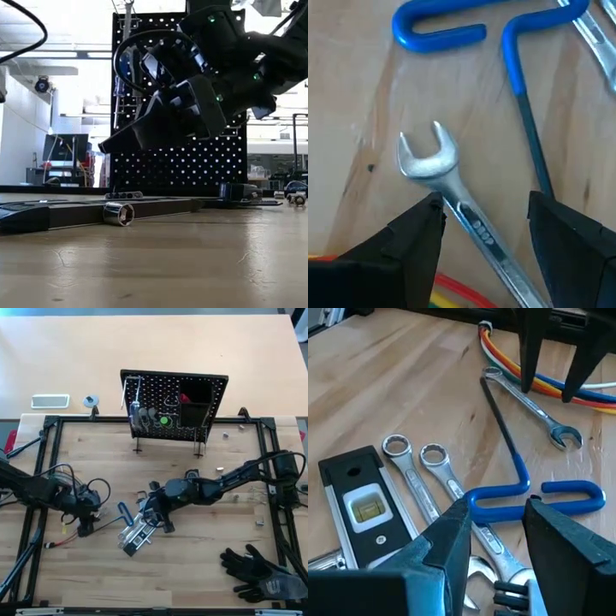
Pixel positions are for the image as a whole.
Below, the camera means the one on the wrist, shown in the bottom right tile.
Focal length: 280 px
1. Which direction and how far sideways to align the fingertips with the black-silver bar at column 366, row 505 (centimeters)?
Just about 8cm to the left.
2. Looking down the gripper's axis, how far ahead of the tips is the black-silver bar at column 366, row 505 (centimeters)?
Around 5cm to go.
